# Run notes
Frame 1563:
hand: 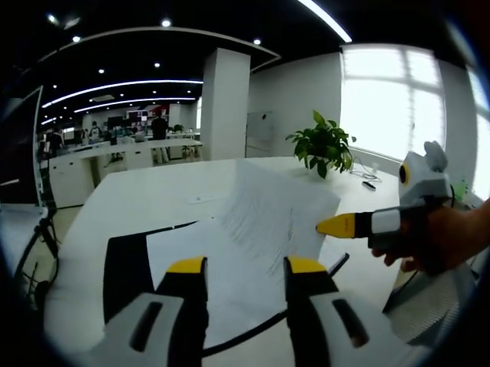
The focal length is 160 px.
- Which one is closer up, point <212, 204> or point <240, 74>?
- Point <212, 204>.
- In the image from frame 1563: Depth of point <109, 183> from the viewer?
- About 0.63 meters.
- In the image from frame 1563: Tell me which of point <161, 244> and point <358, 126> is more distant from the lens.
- Point <358, 126>.
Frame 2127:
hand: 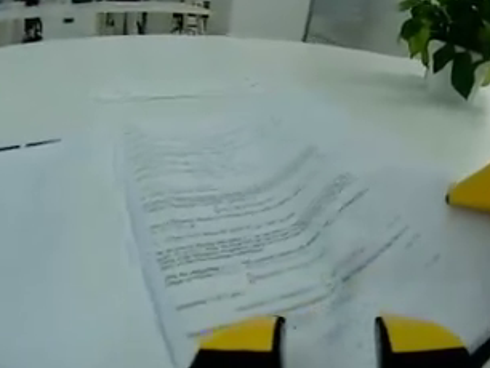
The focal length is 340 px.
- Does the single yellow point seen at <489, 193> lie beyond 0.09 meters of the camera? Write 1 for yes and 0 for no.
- 1
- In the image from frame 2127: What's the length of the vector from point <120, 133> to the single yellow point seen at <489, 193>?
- About 0.30 meters.
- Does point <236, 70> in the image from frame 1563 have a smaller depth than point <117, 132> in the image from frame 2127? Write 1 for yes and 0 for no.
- 0
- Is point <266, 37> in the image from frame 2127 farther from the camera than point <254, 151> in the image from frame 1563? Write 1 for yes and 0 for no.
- 0
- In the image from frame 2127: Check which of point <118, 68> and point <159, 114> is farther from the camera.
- Point <118, 68>.
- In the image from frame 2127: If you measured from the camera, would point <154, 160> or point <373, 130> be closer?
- Point <154, 160>.
